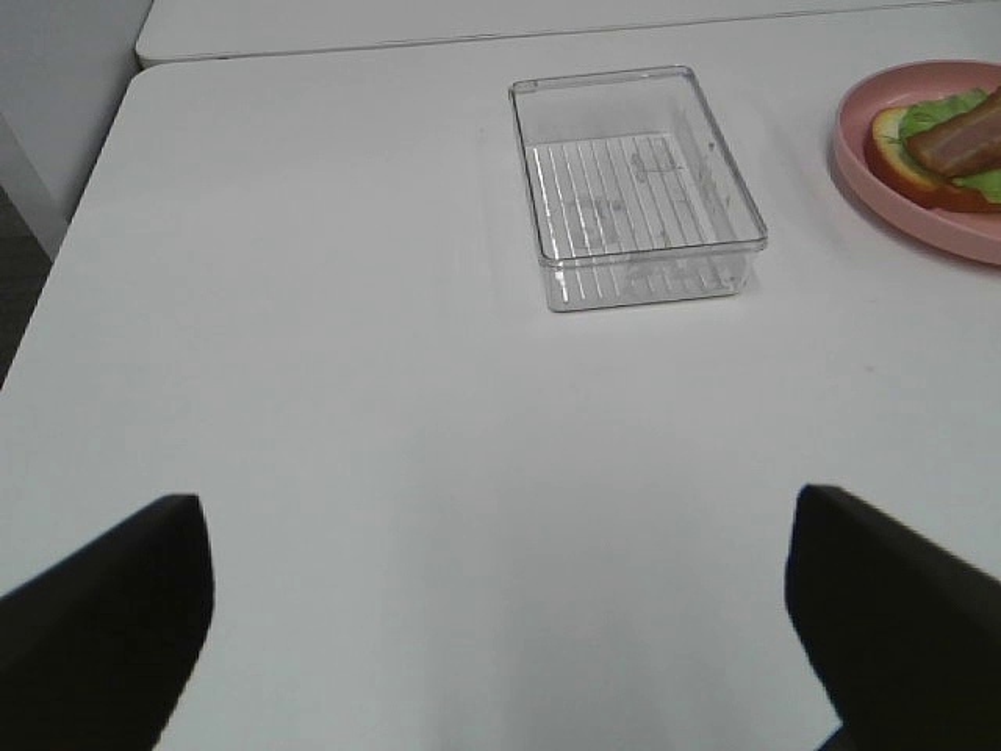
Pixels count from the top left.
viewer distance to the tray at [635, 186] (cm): 56
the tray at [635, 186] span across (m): 0.14
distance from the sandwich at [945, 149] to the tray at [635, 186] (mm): 198
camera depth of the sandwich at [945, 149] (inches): 20
